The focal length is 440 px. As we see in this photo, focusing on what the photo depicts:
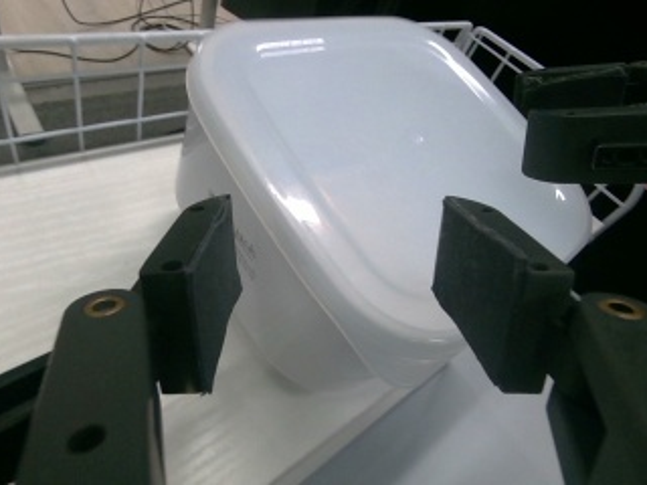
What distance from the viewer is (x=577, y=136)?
5.47 inches

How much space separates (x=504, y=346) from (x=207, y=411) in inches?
10.90

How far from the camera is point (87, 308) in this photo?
0.076m

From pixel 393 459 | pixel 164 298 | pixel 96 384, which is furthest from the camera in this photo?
pixel 393 459

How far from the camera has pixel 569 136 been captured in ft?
0.457

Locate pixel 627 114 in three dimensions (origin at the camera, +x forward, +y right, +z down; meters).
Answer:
(0.134, 0.091, -0.038)

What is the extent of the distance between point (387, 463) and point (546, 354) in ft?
0.993

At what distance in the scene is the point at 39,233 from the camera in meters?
0.369

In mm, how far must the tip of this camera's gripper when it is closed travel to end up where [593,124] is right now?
89

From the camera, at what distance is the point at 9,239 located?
357mm

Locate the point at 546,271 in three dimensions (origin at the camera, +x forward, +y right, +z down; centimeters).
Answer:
(8.0, 4.0, 0.5)

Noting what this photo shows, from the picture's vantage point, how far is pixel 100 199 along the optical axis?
1.354 ft

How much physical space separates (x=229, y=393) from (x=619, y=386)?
0.305 metres

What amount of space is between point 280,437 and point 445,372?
178mm

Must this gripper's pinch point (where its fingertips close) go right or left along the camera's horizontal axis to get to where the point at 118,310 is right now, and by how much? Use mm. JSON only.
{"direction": "left", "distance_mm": 42}

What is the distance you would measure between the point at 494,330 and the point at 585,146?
0.083m

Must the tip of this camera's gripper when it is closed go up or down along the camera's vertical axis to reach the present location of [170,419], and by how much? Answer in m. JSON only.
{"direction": "down", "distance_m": 0.122}

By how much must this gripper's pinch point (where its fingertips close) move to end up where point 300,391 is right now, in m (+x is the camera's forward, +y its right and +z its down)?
(0.235, -0.024, 0.116)

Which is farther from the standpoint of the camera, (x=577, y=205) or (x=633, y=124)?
(x=577, y=205)

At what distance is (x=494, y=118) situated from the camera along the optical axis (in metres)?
0.310

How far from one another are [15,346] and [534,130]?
0.351 metres

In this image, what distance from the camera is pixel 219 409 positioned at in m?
0.318

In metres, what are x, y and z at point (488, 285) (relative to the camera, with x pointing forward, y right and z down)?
(0.093, 0.034, 0.009)

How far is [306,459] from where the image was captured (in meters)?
0.316

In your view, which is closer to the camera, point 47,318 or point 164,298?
point 164,298

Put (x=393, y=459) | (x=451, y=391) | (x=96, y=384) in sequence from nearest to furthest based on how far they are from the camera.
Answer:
(x=96, y=384)
(x=393, y=459)
(x=451, y=391)

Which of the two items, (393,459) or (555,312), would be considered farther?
(393,459)
